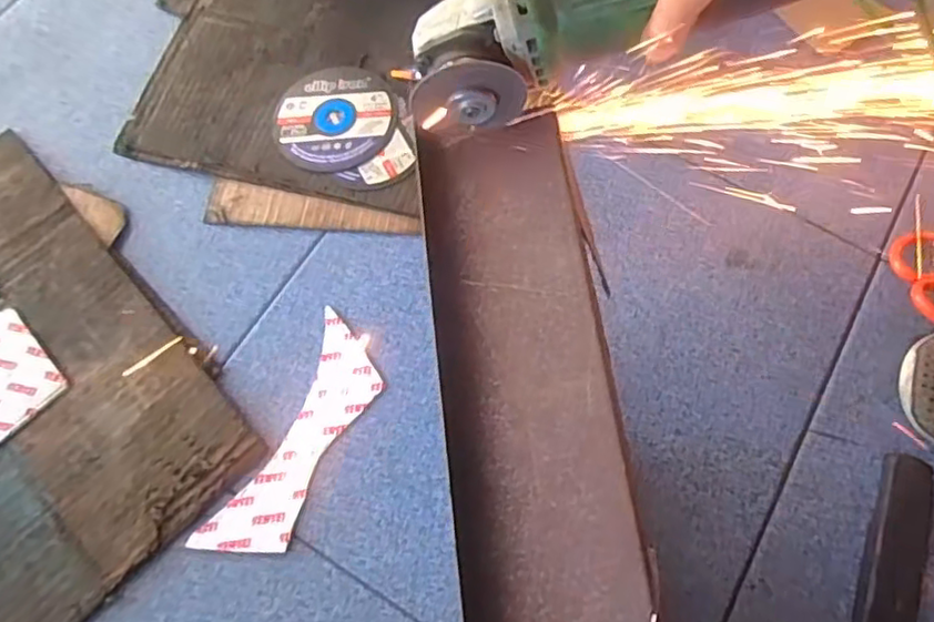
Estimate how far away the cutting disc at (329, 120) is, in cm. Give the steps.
Opposite edges: (274, 120), (398, 120)
Actual size ≈ 10.6 cm
Apparent size = 398 - 274 = 124 px
Focal length ≈ 670 px
Distance = focal length * actual size / apparent size = 670 * 10.6 / 124 = 57.3 cm
